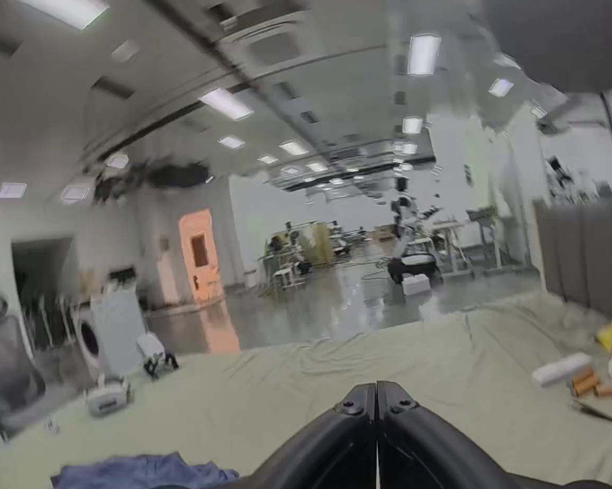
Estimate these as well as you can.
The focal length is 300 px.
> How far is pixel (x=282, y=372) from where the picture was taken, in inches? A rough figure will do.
Approx. 39 inches.
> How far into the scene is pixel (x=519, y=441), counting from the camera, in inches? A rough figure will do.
Approx. 12 inches.
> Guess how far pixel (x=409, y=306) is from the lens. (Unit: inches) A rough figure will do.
Approx. 112 inches.
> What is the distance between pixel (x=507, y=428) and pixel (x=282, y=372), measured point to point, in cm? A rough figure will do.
Approx. 78 centimeters.
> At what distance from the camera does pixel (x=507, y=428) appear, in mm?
Approx. 344 millimeters.
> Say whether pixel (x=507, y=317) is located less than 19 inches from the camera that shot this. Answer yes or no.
No.
